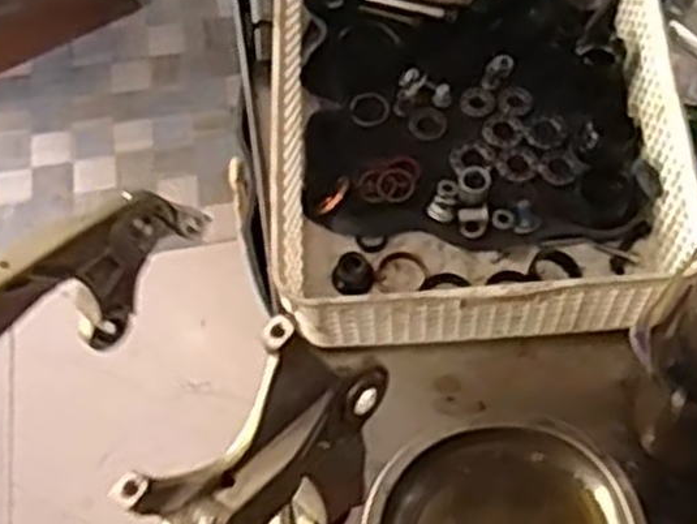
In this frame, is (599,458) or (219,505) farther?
(599,458)

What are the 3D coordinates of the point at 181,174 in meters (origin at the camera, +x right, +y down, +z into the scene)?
(-0.269, -0.144, 1.678)

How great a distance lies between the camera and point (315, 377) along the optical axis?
0.39 metres

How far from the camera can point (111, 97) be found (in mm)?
1797

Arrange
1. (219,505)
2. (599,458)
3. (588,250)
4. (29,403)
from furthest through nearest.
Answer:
1. (29,403)
2. (588,250)
3. (599,458)
4. (219,505)

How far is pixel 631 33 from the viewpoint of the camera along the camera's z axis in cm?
66.9

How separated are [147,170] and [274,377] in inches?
53.10

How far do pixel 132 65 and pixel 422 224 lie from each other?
126.6 cm

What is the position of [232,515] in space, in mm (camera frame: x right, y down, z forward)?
(-41, 92, 372)

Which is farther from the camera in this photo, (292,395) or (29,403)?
(29,403)

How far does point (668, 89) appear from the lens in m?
0.60

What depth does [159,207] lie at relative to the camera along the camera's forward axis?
19.90 inches

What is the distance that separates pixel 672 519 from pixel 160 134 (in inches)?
51.97

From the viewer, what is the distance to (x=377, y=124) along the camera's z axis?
2.218 feet

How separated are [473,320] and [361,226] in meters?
0.11

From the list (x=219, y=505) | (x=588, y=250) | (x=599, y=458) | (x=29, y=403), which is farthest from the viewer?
(x=29, y=403)

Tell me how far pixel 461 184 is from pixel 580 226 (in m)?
0.08

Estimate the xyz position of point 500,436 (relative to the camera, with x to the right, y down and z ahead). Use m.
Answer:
(0.087, 0.099, 0.568)

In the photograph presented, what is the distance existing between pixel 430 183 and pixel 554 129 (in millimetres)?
96

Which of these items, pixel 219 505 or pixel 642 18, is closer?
pixel 219 505

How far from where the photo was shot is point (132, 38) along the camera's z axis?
1.83 meters

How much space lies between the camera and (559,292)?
1.800ft

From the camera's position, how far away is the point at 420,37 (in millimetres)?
706
